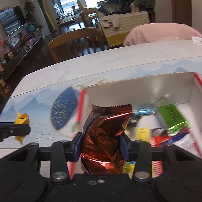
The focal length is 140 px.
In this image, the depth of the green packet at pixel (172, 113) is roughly 28 cm.
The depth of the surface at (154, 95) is 33 cm.
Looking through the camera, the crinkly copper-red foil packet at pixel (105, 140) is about 12 cm away.
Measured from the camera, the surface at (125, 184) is 5 cm away.
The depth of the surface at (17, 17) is 299 cm.
